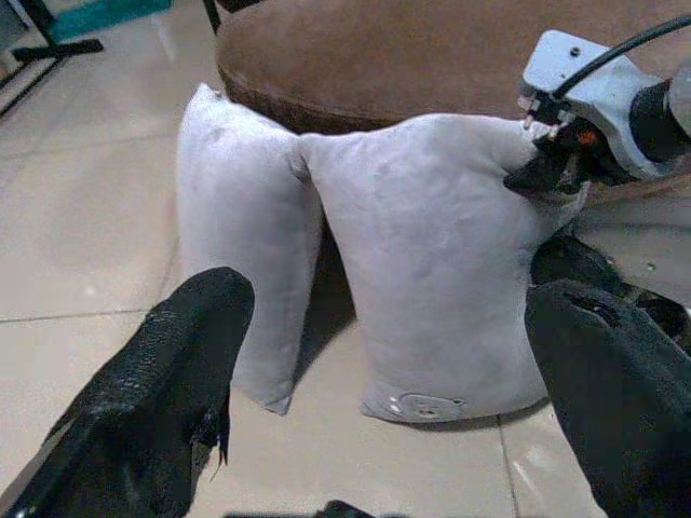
the point at (x=581, y=163) depth value ... 333mm
est. distance the point at (x=581, y=163) to the point at (x=607, y=376) ... 305mm
camera-to-point at (x=141, y=236) distance ... 943mm
the point at (x=504, y=43) depth value ... 432mm
depth order the point at (x=211, y=155) vs the point at (x=607, y=376) - farther ... the point at (x=211, y=155)
camera depth of the point at (x=510, y=426) ... 581mm
the point at (x=260, y=95) distance to camera ... 536mm
